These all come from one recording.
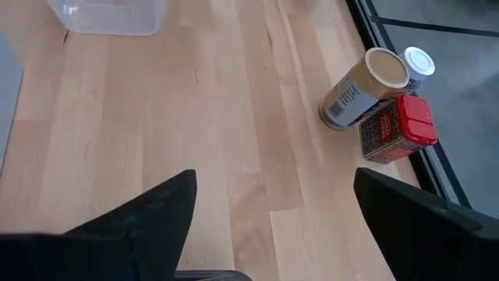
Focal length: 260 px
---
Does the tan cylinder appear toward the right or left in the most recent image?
right
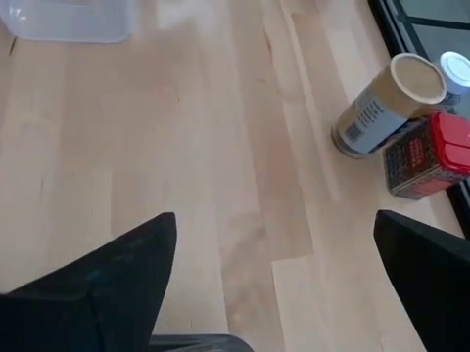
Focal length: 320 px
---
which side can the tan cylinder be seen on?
right
